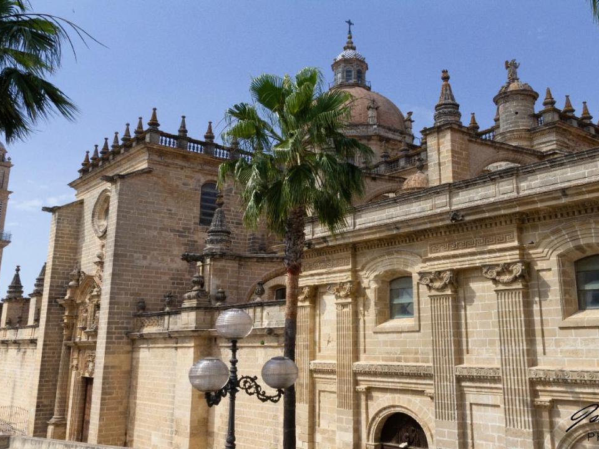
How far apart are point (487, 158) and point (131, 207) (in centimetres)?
1456

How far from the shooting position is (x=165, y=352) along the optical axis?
22.1 m

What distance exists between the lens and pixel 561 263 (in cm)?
1114

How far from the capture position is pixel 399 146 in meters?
40.2

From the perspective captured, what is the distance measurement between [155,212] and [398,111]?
82.5 ft

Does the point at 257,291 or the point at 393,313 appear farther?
the point at 257,291

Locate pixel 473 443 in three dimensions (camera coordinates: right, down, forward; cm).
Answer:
(358, 450, 1197)

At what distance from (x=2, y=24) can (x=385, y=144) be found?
102 ft

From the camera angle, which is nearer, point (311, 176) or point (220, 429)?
point (311, 176)

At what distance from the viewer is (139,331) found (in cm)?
2410

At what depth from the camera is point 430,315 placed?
43.3 feet

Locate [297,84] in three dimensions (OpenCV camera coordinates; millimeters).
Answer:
(-43, -3090, 13106)

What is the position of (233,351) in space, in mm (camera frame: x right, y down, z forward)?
(-1098, 2130, 10041)

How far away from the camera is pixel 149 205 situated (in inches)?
1019

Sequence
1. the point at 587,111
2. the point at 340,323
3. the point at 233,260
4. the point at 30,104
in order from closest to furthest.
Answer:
1. the point at 30,104
2. the point at 340,323
3. the point at 233,260
4. the point at 587,111

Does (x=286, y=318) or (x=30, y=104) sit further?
(x=286, y=318)

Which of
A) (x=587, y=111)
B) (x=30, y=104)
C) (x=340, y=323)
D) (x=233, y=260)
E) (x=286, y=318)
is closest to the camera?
(x=30, y=104)

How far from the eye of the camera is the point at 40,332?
99.6 feet

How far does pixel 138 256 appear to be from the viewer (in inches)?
991

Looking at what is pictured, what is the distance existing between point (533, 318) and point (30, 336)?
29.9m

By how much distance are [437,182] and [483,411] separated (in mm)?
8403

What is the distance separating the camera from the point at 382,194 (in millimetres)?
26257

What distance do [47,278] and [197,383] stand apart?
2473cm
